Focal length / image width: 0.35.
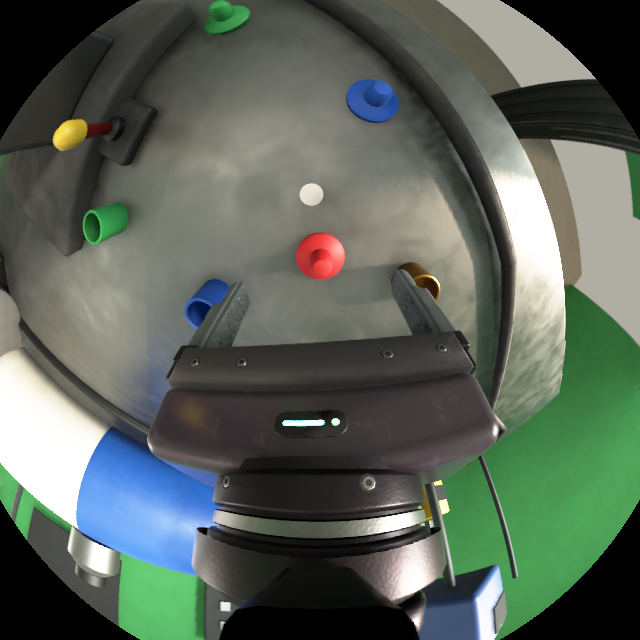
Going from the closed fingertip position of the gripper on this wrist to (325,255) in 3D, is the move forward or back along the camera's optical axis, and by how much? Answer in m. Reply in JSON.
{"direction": "forward", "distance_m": 0.024}

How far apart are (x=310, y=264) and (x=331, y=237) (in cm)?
3.7

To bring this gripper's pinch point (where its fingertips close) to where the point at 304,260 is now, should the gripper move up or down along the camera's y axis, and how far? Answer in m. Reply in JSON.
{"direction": "up", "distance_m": 0.032}

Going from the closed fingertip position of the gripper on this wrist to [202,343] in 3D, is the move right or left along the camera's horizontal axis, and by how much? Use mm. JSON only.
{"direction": "left", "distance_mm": 60}

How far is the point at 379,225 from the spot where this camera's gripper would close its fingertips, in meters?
0.097

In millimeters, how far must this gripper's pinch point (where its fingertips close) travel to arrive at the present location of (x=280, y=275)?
79

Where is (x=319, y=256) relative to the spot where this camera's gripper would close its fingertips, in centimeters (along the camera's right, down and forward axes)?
(0.0, -2.9, 2.2)

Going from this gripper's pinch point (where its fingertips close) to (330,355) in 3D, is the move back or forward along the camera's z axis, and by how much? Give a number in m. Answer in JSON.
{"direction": "back", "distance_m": 0.089}

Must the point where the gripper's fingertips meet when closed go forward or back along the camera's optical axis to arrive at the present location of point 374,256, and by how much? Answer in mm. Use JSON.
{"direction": "forward", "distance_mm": 55}

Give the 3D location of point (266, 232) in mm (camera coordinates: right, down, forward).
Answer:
(-52, -85, 199)

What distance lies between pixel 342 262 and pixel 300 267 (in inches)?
1.64

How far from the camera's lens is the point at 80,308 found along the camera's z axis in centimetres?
22.8

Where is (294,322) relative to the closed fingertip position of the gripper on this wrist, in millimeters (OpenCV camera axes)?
(-29, 28, 98)

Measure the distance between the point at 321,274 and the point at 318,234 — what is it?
42 millimetres

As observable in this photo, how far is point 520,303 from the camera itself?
254mm

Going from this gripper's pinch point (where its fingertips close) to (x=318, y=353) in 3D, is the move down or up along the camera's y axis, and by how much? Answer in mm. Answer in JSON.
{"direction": "down", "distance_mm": 37}

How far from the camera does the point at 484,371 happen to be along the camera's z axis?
34.0cm

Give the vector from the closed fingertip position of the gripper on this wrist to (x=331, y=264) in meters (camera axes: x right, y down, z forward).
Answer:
(0.011, -0.023, 0.025)

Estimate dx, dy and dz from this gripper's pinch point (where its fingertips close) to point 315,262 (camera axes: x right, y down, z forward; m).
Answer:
(-0.003, -0.023, 0.021)

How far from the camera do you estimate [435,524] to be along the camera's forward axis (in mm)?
354
